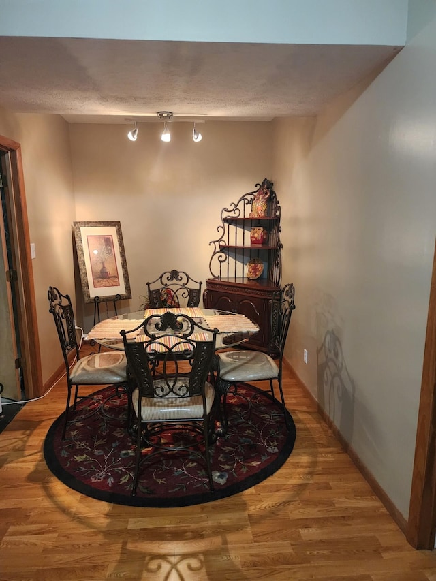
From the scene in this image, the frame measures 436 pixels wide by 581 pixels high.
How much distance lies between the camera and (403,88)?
70.3 inches

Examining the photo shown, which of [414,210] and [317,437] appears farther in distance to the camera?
[317,437]

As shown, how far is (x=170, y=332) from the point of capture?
2582mm

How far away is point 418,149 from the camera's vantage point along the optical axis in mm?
1676

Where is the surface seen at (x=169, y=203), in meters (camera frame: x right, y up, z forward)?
(-0.58, 1.03, 4.54)

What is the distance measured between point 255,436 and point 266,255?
245 cm

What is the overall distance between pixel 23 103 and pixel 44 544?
8.48ft

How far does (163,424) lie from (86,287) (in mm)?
2041

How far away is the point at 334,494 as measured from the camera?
6.94 ft

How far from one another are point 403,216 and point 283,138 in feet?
8.17

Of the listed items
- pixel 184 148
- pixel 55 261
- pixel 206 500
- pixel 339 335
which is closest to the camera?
pixel 206 500

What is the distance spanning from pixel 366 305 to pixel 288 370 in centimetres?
181

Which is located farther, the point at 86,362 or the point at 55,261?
the point at 55,261

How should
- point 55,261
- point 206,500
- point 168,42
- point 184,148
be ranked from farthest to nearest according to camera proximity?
1. point 184,148
2. point 55,261
3. point 206,500
4. point 168,42

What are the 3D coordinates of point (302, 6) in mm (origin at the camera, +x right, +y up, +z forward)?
(372, 1246, 1680)

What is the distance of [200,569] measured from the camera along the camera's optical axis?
1672 mm

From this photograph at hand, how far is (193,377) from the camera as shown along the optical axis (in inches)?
81.9

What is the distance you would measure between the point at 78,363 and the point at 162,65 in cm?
200

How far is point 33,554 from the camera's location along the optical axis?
175 cm

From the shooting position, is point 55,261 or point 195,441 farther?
point 55,261

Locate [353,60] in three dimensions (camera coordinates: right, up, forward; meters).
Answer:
(0.67, 1.14, 1.89)

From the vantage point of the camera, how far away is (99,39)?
163 centimetres

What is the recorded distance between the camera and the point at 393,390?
193 centimetres
